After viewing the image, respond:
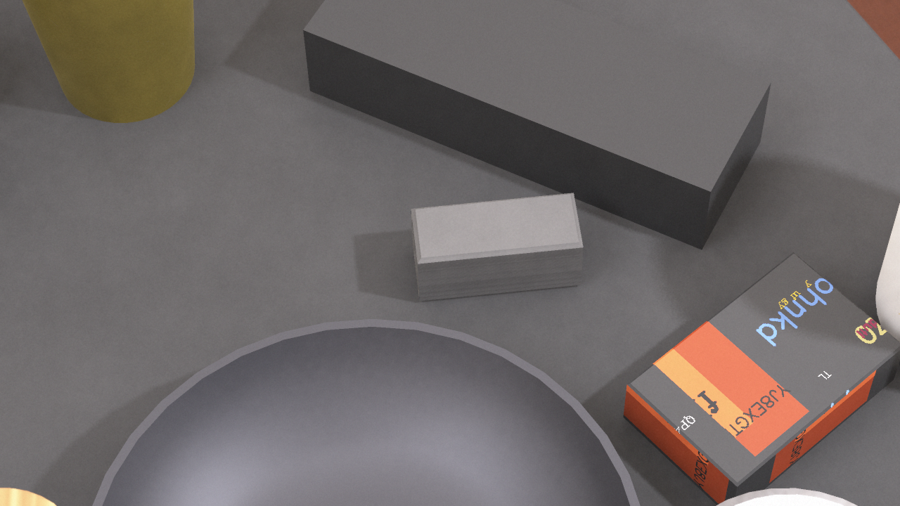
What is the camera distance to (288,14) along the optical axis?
79.7cm

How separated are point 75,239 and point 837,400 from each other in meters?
0.27

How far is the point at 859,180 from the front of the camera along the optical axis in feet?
2.46

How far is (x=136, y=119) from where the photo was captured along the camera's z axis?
767mm

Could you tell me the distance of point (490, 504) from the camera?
0.67m

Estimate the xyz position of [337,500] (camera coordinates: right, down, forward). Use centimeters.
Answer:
(-3.7, 8.0, 67.5)

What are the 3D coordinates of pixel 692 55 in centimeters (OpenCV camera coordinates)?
(8.6, -7.0, 73.7)

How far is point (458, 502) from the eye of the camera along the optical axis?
67.4 centimetres

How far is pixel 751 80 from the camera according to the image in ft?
2.40

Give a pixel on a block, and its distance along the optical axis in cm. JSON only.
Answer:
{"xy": [550, 100], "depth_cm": 72.6}

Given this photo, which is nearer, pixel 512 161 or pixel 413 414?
pixel 413 414

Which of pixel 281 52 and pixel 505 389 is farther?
pixel 281 52

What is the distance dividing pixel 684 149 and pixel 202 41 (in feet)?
0.64

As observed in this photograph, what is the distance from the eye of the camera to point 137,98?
756 mm

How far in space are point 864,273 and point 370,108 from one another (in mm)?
189

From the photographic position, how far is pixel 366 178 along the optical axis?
2.468 ft

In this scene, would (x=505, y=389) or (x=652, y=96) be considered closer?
(x=505, y=389)

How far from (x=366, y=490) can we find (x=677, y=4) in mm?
240
